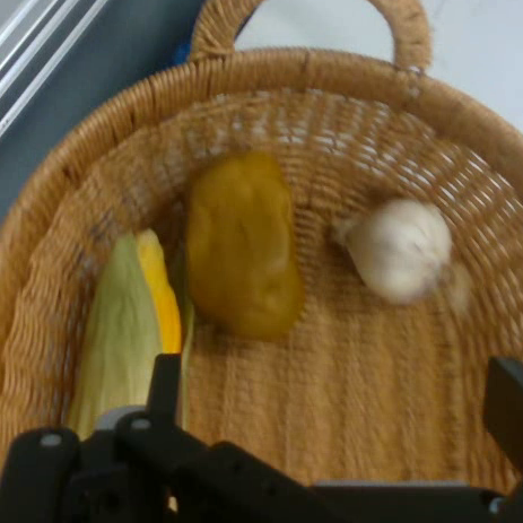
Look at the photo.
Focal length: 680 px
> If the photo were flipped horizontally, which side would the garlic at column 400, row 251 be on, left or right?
Left.
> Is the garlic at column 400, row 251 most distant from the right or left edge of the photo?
Left.
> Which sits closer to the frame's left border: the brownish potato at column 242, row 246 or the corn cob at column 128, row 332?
The corn cob.
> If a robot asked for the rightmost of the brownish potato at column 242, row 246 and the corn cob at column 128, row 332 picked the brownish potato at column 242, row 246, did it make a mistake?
No.
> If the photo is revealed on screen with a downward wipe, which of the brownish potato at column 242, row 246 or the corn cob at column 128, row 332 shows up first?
The brownish potato.
